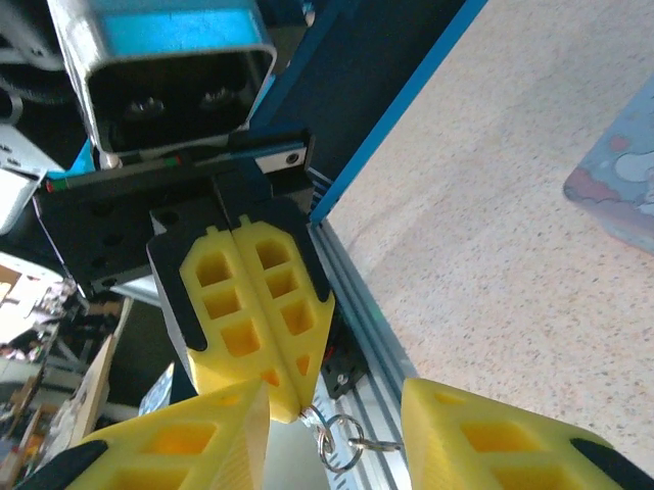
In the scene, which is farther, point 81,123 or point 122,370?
point 122,370

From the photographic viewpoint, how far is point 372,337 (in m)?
0.517

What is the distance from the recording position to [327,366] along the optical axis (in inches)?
21.58

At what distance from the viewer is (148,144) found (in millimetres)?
112

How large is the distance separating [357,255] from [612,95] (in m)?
0.369

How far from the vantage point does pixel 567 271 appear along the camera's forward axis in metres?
0.355

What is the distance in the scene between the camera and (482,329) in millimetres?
398

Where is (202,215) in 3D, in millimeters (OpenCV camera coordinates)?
(-41, -11, 130)

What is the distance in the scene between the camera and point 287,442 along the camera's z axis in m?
0.569

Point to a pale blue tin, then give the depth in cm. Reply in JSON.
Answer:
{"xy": [623, 184], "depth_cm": 27.3}

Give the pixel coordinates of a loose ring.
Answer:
(328,440)

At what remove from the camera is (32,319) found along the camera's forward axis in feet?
14.001

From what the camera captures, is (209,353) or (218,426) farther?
(209,353)

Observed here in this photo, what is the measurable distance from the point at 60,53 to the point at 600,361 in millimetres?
384

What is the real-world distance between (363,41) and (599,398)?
64.1cm

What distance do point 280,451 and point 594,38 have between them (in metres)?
0.654

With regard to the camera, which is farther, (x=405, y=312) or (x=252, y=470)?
(x=405, y=312)

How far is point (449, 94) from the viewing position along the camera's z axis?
24.09 inches

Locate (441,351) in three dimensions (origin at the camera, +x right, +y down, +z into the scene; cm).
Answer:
(12.1, 10.9, 42.5)
